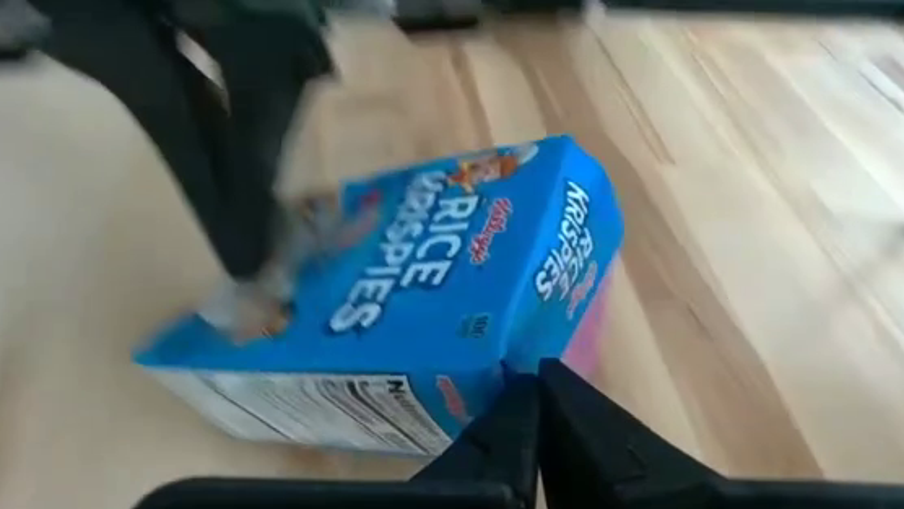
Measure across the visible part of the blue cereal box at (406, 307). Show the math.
Real span ≈ 12.9 cm
Endpoints: (244, 436), (593, 159)
Apparent span = √((593 - 244)² + (436 - 159)²) = 446 px
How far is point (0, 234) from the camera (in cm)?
20.8
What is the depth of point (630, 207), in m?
0.26
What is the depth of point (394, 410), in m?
0.12
